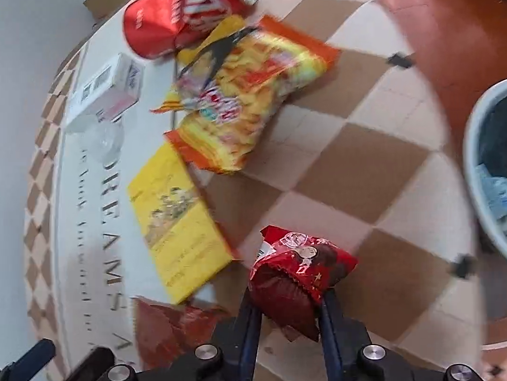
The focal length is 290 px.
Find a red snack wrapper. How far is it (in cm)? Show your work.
Pixel: (295, 266)
Edges: (272, 319), (314, 236)
Size in pixels = √((314 − 272)² + (319 − 236)²) = 93 px
Real size ≈ 3.8 cm
Depth = focal length × real size / size in pixels = 290 × 3.8 / 93 = 11.8 cm
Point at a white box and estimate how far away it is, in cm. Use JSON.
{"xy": [101, 98], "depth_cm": 20.9}
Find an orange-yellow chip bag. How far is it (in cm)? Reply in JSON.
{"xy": [237, 77], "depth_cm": 15.9}
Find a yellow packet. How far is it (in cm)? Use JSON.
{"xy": [187, 247], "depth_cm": 16.6}
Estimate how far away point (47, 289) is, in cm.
27.6
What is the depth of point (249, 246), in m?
0.164
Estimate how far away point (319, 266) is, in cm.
11.3
